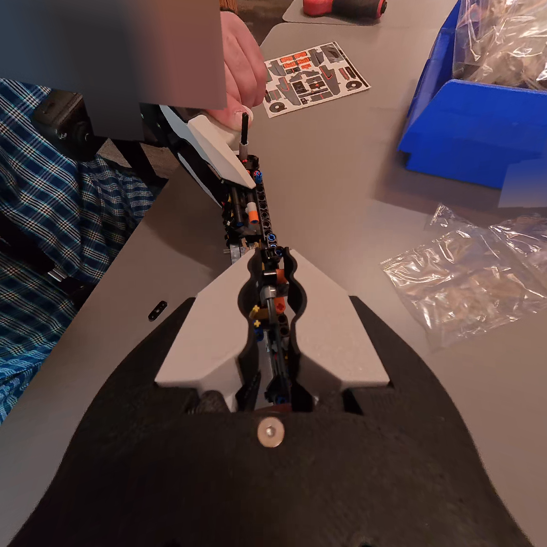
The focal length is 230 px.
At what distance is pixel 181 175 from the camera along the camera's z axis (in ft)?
1.07

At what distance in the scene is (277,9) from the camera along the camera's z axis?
2.05 metres

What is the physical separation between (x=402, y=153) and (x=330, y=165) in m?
0.09

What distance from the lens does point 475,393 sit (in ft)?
0.62

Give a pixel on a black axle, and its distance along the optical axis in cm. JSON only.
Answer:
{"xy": [244, 127], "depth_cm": 17.6}

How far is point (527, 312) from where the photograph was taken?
208mm

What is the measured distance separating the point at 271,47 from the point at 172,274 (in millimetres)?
464

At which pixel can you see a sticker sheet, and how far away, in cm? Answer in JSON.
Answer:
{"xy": [313, 77], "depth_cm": 37.8}

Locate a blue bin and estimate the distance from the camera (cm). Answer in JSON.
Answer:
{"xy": [473, 124], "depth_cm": 21.0}

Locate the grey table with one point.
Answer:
(456, 393)

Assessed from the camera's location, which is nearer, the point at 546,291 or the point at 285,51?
the point at 546,291

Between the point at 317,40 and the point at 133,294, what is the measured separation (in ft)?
1.74

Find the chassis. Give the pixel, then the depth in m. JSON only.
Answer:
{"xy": [263, 213], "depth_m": 0.179}

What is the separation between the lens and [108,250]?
0.31 metres

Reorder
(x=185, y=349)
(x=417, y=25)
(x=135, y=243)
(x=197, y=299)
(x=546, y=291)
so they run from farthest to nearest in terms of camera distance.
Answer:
(x=417, y=25) > (x=135, y=243) > (x=546, y=291) > (x=197, y=299) > (x=185, y=349)

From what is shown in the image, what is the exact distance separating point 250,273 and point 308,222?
18.4 centimetres

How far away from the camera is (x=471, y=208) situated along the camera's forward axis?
25.5cm

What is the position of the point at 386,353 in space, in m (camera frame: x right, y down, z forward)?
(0.035, 0.025, 0.071)

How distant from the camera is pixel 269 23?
6.484 feet

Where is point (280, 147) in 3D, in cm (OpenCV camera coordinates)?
(1.0, -17.9, 32.6)

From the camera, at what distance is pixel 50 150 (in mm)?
250

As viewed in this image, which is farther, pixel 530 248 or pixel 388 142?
pixel 388 142
